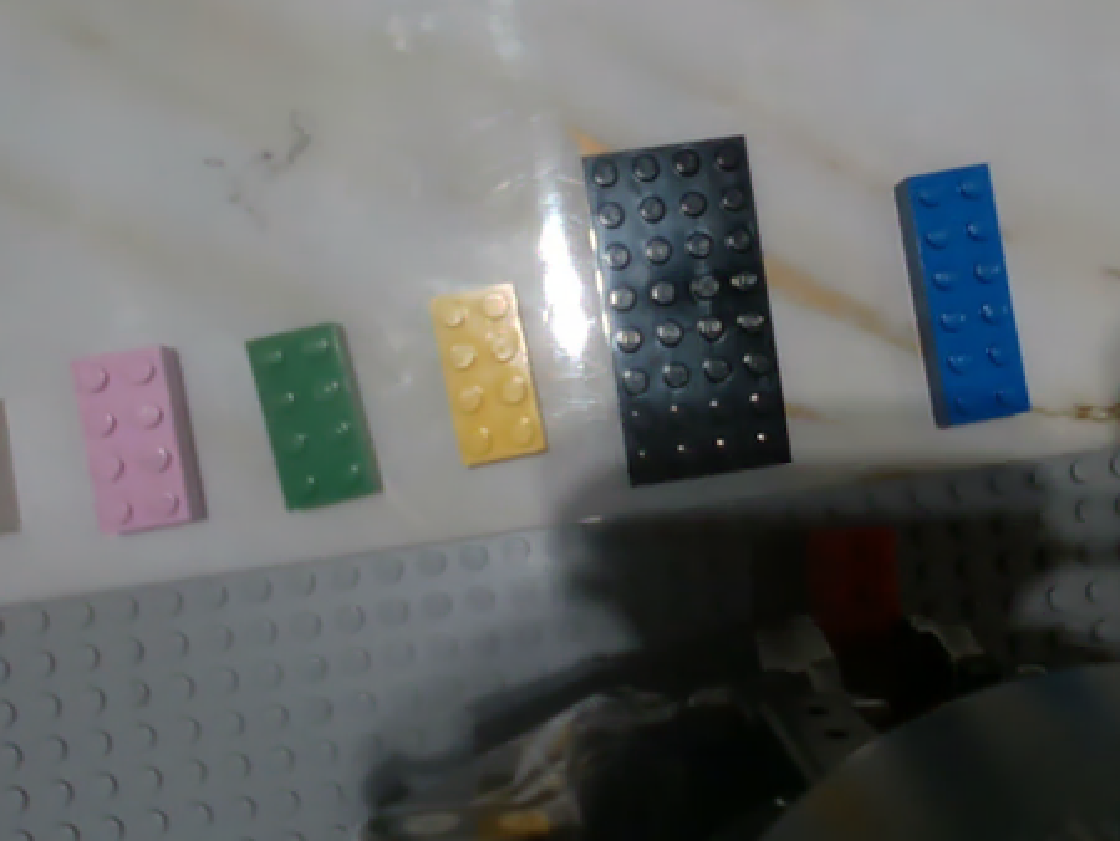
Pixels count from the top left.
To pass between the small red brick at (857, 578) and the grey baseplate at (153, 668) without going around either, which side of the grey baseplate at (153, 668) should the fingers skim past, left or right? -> Right
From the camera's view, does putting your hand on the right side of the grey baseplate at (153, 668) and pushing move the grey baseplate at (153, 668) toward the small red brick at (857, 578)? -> No
